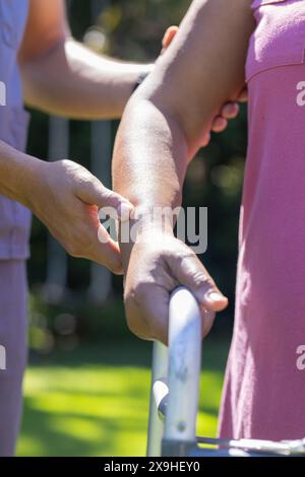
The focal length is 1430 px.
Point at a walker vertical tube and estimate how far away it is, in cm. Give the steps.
Position in the image: (182, 372)
Edges: (178, 454), (186, 289)
Size in the image = √((186 - 178)² + (454 - 289)²) = 165 px
True size ≈ 14.0 cm
Distance = focal length × true size / size in the image = 1430 × 14.0 / 165 = 121.3 cm
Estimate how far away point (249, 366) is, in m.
1.519
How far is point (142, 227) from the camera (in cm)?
138.0
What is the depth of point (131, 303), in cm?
133.0
